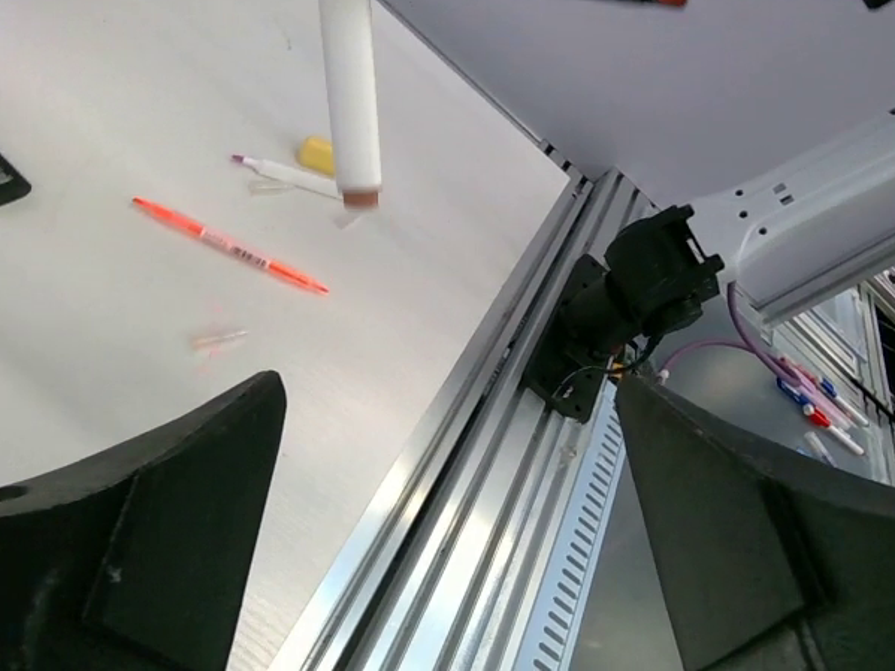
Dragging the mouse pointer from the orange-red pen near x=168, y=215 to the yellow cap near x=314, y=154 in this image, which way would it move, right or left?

right

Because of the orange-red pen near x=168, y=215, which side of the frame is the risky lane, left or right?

left

